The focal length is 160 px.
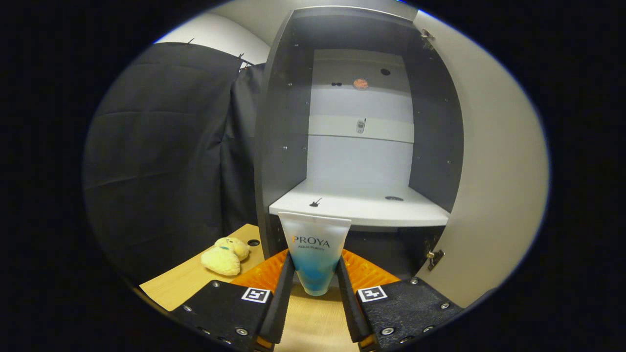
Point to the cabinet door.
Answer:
(489, 171)

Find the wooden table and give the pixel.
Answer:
(181, 283)

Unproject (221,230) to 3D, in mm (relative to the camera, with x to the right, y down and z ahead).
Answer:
(-594, 344, 829)

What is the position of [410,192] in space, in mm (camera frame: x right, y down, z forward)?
(256, 31, 387)

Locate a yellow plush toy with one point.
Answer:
(223, 256)

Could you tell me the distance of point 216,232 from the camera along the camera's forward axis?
79.8 centimetres

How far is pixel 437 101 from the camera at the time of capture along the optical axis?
24.7cm

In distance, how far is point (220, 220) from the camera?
830 mm

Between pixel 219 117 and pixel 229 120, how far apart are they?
7.5 centimetres

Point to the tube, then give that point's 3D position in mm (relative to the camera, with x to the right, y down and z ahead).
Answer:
[315, 254], at (-2, 65, 114)

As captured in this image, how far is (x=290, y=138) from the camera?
348 millimetres

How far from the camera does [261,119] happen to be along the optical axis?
0.219 metres

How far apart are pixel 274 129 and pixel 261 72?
1.026 metres

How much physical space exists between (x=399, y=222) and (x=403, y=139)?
1.139 ft

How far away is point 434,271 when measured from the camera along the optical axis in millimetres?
189

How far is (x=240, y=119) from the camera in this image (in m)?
0.812

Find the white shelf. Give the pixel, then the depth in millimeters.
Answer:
(362, 205), 292 millimeters

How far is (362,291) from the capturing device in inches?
2.55

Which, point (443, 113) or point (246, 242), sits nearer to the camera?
point (443, 113)

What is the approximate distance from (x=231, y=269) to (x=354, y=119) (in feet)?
2.128

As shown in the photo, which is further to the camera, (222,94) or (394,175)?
(222,94)

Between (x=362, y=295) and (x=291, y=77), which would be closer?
(x=362, y=295)
